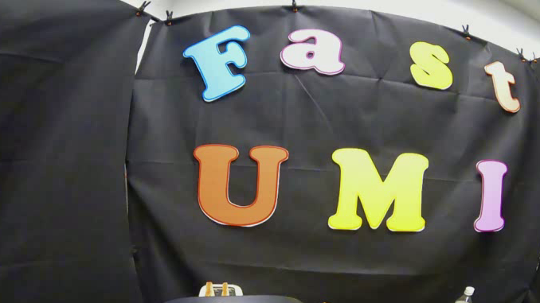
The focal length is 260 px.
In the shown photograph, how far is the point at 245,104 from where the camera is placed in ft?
2.890

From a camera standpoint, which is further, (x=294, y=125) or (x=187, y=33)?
(x=187, y=33)

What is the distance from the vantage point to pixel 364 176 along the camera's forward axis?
2.524 feet

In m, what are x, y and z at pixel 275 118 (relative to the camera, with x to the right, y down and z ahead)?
(0.020, -0.130, 0.853)

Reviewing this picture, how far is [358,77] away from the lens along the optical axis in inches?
32.09

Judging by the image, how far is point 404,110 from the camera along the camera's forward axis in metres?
0.772

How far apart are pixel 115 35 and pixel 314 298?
1320 millimetres

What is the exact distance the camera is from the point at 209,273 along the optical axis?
0.772 m

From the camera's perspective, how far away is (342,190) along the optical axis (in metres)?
0.778

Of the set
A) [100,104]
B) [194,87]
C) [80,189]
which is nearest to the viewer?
[80,189]

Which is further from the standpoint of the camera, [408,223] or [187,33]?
[187,33]

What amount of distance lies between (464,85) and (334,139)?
57.8 cm

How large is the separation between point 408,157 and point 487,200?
1.123 feet

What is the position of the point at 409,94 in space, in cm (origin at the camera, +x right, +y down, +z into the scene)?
(47.6, -25.1, 77.3)

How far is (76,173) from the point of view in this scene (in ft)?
2.091

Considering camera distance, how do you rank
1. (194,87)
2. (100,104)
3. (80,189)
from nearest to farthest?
(80,189) → (100,104) → (194,87)

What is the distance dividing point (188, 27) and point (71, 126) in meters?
0.664

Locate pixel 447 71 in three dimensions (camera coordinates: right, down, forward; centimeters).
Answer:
(64.7, -38.8, 74.5)

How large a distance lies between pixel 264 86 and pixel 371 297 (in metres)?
0.902

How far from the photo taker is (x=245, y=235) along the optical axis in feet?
2.618

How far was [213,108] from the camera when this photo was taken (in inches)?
35.31

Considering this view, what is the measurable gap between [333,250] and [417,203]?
1.086ft

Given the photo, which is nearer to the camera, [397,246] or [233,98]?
[397,246]
